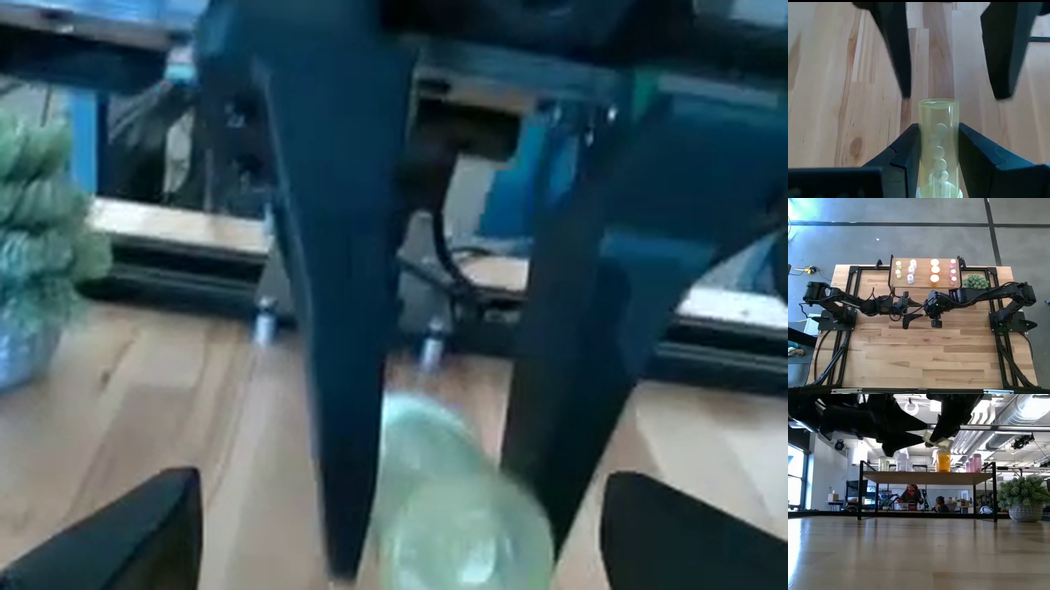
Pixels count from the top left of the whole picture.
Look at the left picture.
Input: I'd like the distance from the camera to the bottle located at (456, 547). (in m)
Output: It's roughly 0.122 meters from the lens.
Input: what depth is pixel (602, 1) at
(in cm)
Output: I'd say 12.7 centimeters.
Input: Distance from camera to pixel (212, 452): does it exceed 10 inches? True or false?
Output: true
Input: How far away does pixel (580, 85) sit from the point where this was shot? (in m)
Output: Depth: 0.137 meters.
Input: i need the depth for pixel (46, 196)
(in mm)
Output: The depth is 413 millimeters.
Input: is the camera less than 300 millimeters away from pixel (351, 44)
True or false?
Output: true
